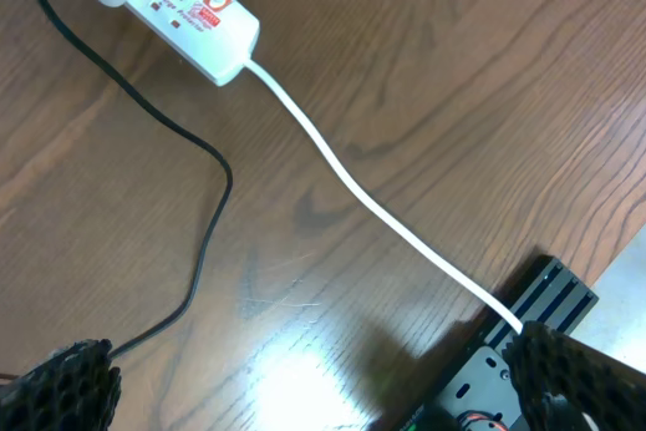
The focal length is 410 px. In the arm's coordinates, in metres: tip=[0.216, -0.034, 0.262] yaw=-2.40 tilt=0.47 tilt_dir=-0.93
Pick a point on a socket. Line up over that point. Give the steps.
Socket: pixel (197, 29)
Spot straight below the gripper: (283, 273)
Offset right in the image ≈ -0.075 m
Offset up in the image ≈ 0.207 m
Image right, in the arm's axes = (cos(yaw), sin(yaw)) = (cos(-2.40), sin(-2.40)) = (-0.737, -0.675)
Image up, in the arm's axes = (-sin(yaw), cos(yaw)) = (0.675, -0.737)
Move = offset right × image right + offset up × image up = -0.075 × (-0.737, -0.675) + 0.207 × (0.675, -0.737) = (0.195, -0.102) m
Goal = tip + move = (0.216, -0.034) + (0.195, -0.102) = (0.411, -0.136) m
Length of the move = √(0.195² + (-0.102)²) = 0.220 m
Already lined up (within 0.02 m)? 0.220 ≥ 0.02, so no
